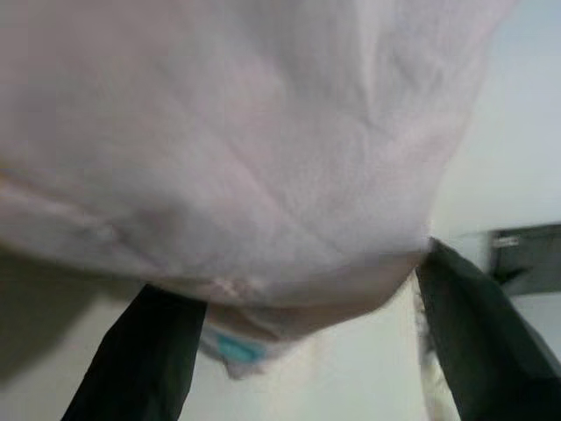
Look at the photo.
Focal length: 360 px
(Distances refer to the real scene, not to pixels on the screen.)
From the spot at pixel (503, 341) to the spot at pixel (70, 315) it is 3.5 inches.
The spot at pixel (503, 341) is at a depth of 2.5 inches.
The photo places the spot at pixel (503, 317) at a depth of 2.6 inches.
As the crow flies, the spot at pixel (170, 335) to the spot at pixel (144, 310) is 0.3 inches.
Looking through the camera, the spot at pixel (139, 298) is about 3.0 inches away.
